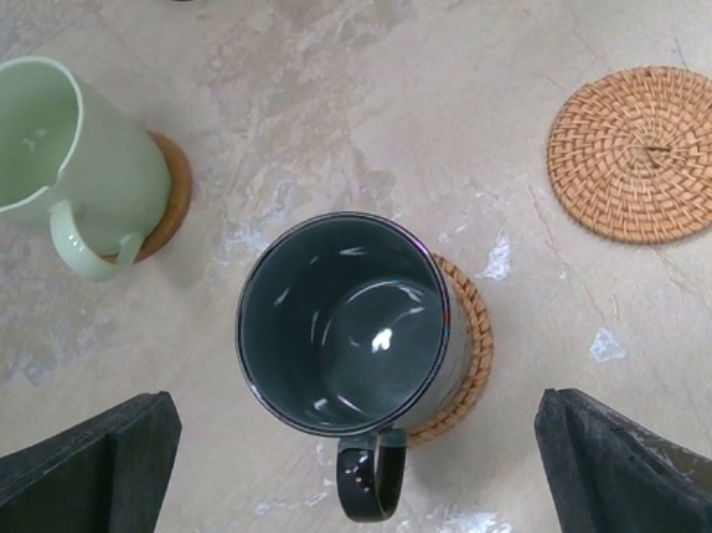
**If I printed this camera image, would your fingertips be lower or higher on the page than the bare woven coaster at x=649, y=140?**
Lower

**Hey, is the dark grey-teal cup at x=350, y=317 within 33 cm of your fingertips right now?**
Yes

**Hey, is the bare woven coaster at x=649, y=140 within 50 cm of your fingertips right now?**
Yes

